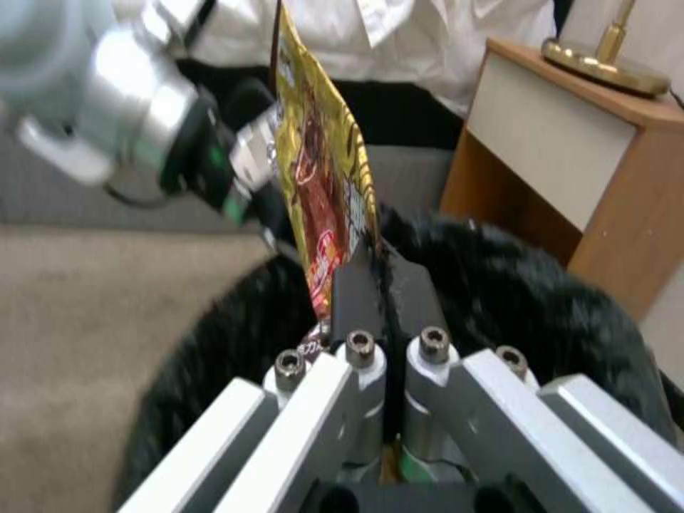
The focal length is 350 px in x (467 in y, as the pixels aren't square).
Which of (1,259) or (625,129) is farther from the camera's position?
(1,259)

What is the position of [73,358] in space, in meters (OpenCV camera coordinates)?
(-0.456, 0.130, 0.584)

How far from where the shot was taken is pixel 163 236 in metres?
0.83

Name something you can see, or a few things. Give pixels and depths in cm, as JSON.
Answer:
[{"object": "black bin", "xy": [514, 306], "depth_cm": 25.0}, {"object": "wrapper", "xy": [321, 164], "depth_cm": 17.7}]

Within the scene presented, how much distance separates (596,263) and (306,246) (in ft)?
2.23

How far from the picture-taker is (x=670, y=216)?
2.165 ft

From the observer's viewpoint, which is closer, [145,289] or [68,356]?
[68,356]

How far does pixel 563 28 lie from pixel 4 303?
141.1 centimetres

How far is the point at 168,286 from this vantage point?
735 millimetres

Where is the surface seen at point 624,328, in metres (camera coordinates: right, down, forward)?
(0.150, 0.029, 0.184)

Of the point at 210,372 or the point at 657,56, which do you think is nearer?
the point at 210,372

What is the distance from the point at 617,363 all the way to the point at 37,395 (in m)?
0.72

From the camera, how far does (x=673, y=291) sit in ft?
2.50

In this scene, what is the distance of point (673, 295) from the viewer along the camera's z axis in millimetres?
761

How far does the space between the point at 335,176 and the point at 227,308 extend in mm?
142

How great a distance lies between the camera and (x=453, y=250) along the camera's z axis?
0.29 meters

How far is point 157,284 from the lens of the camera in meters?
0.73

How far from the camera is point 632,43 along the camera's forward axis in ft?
2.76
